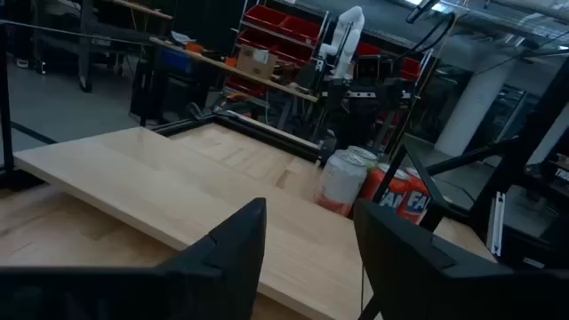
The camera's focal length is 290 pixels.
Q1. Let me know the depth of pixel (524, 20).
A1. 3625 millimetres

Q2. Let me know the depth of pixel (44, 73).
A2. 3057 millimetres

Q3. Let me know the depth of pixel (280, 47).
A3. 3756 millimetres

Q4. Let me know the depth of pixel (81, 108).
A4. 2591 millimetres

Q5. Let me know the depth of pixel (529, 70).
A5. 3795 millimetres

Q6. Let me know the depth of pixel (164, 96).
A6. 2881 millimetres

